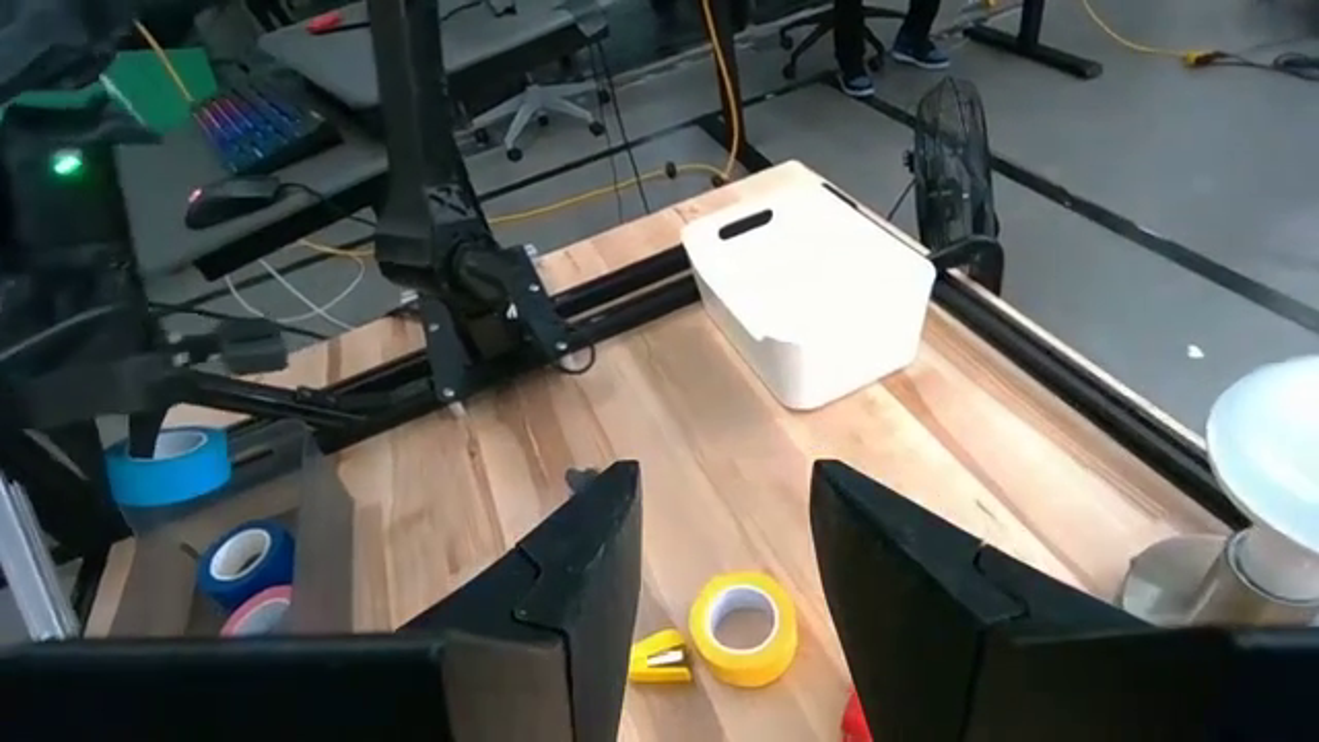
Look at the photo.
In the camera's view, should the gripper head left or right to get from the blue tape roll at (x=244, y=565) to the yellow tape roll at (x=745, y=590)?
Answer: Right.
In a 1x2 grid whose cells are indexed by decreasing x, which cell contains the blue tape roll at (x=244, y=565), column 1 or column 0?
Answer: Column 1.
